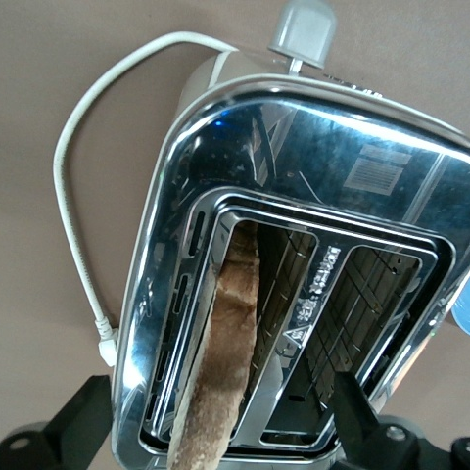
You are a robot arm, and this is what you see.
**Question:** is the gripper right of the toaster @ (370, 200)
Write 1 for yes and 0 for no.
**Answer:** 0

